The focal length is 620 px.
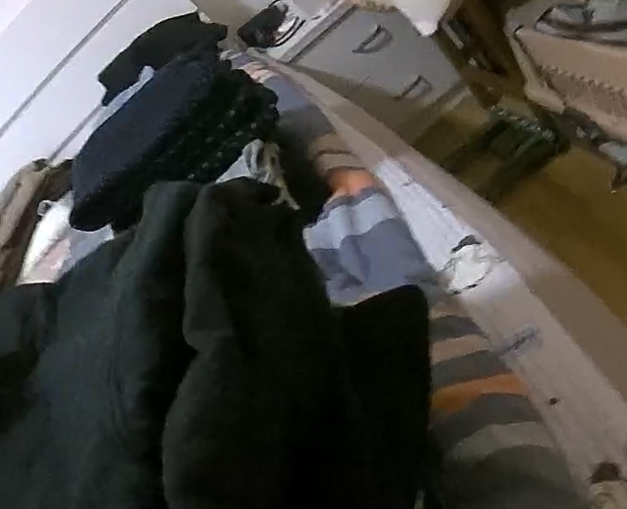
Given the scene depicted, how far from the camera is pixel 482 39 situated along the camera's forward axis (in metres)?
1.165

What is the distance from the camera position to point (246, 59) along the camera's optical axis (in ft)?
4.544

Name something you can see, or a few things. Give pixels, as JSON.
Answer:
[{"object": "black garment", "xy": [238, 387]}]

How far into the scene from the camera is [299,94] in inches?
38.93

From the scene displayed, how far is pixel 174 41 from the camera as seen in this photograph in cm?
147.3

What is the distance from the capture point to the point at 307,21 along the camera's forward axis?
1.461m

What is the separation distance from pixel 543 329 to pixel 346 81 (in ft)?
3.999

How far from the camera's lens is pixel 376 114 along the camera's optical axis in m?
1.563

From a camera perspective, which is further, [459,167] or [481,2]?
[459,167]

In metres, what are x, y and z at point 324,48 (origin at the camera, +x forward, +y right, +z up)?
(1.460, 0.045, 0.492)

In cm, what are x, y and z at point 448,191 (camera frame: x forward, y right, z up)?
(58.5, 12.8, 6.1)

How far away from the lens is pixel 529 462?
0.940ft

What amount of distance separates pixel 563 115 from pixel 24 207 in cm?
125.3

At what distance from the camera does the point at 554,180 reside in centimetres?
114.0

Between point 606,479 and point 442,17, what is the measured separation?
88.1 centimetres

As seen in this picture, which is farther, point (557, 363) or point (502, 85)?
point (502, 85)

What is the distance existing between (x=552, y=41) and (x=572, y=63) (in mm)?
45

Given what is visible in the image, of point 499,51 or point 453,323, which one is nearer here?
point 453,323
